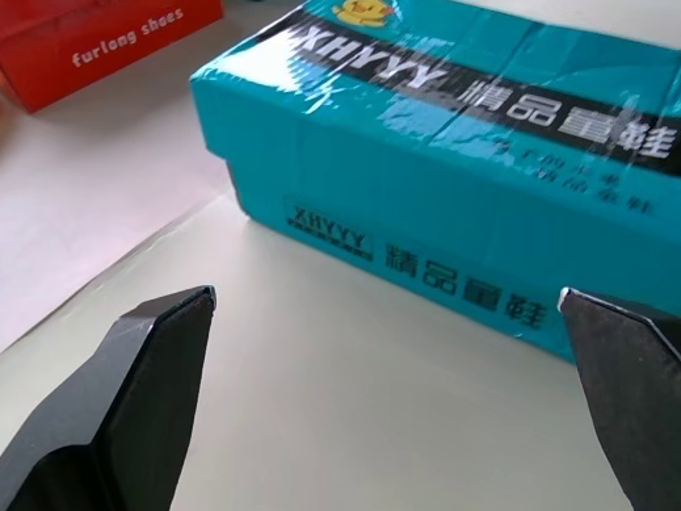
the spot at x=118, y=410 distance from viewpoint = 0.062 metres.
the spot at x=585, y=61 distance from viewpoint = 0.231 metres.
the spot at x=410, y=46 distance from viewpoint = 0.247 metres.
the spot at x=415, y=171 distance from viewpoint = 0.202 metres.
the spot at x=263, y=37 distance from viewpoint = 0.259 metres.
